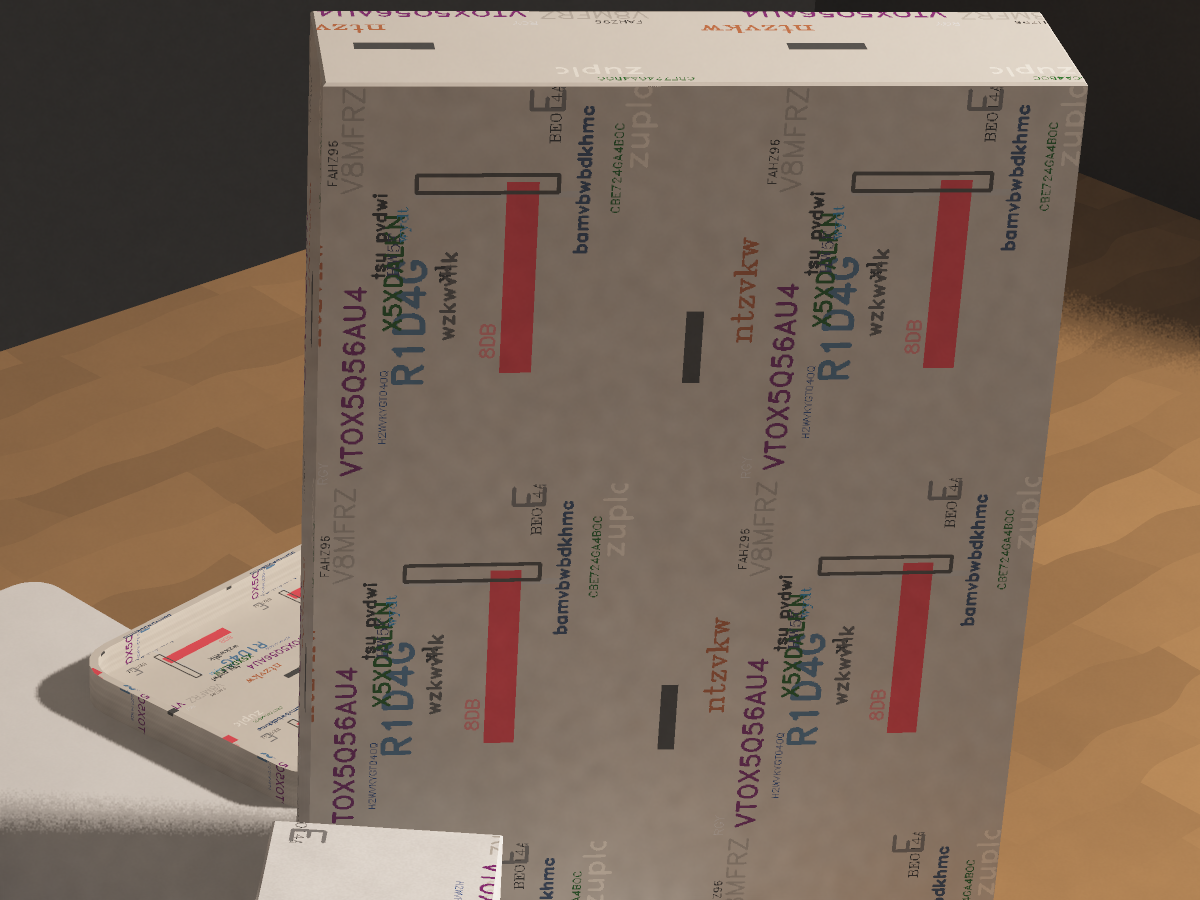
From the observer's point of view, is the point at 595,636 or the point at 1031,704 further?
the point at 1031,704

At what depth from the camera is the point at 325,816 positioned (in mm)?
1070

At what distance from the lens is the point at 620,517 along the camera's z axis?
1.038m

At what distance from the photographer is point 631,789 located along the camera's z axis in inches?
42.48

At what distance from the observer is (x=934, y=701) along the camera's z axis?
1.079 metres

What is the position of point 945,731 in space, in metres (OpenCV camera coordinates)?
(0.099, 0.080, 1.084)

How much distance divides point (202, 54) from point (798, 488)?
8.413ft

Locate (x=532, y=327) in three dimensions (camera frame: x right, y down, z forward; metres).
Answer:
(-0.018, -0.033, 1.008)

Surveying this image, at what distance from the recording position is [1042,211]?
1.012m

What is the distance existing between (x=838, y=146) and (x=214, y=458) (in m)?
0.439

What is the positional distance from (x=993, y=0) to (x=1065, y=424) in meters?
0.297

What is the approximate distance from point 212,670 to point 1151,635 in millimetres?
320

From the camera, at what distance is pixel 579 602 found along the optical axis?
104.9 cm

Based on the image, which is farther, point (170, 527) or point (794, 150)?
point (170, 527)

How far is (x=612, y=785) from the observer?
107.8 centimetres

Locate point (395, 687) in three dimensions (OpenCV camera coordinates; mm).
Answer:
(-57, 66, 1054)

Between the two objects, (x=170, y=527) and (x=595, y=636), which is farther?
(x=170, y=527)

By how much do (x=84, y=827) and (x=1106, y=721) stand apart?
0.336m

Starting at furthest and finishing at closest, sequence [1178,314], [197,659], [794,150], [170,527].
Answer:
1. [1178,314]
2. [170,527]
3. [197,659]
4. [794,150]

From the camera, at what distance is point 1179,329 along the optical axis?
151.8cm

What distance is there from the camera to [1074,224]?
1608mm

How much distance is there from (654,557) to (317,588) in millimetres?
93

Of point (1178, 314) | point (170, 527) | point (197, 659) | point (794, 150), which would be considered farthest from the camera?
point (1178, 314)
